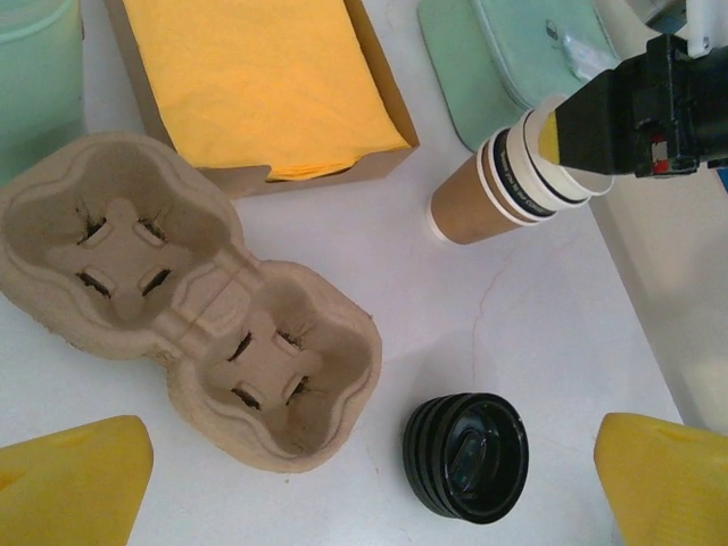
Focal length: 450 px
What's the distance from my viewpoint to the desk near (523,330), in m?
Approx. 0.471 meters.
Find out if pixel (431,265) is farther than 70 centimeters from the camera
No.
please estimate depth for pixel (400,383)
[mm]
Approx. 376 millimeters.
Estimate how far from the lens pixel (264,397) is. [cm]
Approx. 27.5 centimeters.
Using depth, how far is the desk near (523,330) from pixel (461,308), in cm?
Approx. 8.6 centimeters.
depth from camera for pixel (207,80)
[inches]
Approx. 12.8 inches.
